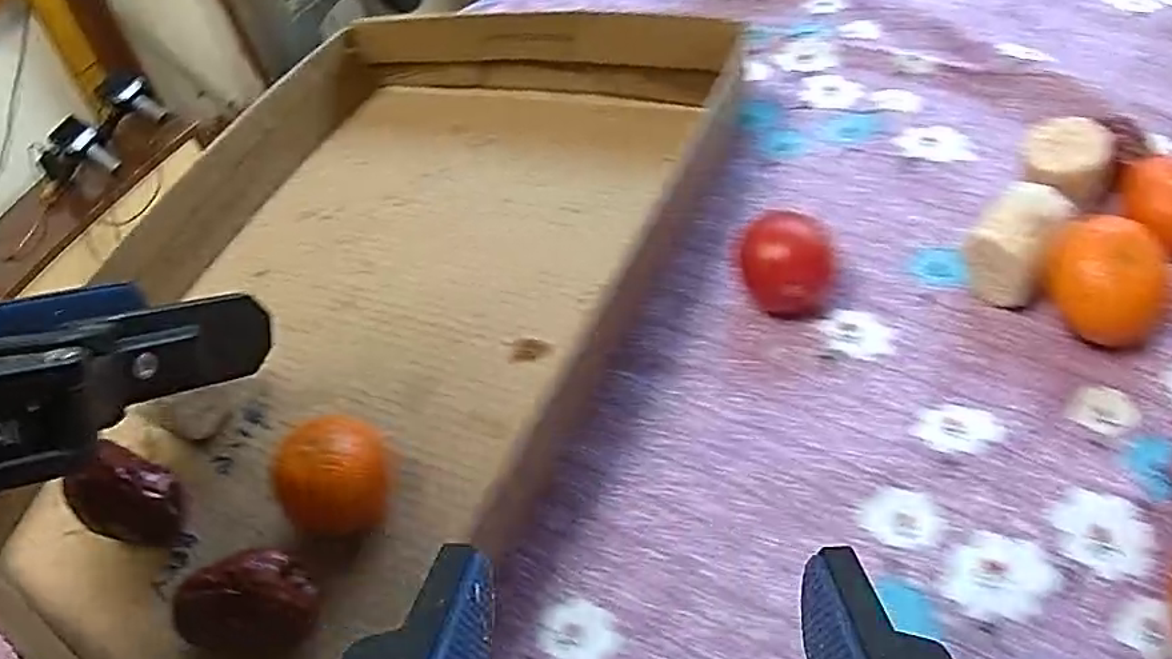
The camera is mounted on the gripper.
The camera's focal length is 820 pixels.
With respect to the red tomato located at (787, 258), what is the relative position of the shallow cardboard box located at (454, 210) along the camera's left/right, up/down and forward/back axes? [metres] Count right and down and forward as positive. Answer in JSON.
=> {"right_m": -0.11, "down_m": -0.03, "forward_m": 0.08}
Is the measured width of the red tomato located at (787, 258) above 0.01m? Answer in JSON.
=> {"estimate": true}
